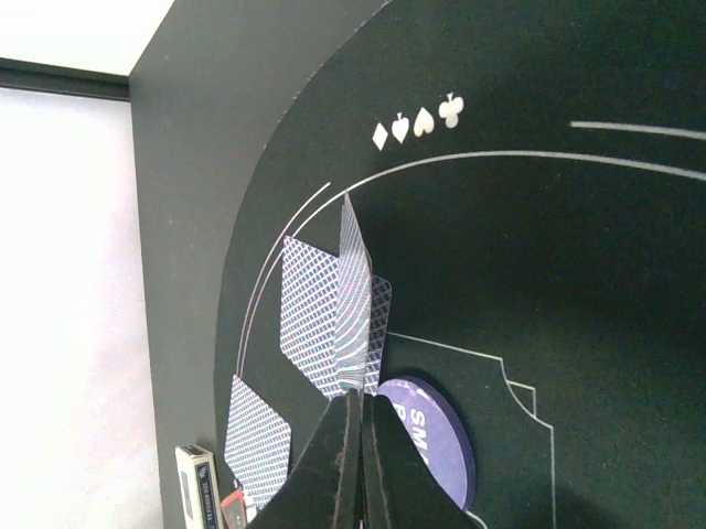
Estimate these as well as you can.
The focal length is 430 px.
Which is nearest the camera out of point (480,390) and point (99,151)? point (480,390)
How far into the scene is point (502,349), counting from the camera? Roughly is fine. 5 in
Depth to point (248,238), please. Roughly is fine. 10 in
What's the camera-distance offset of point (39,228) beyond point (467,414)? Roughly is fine. 17 in
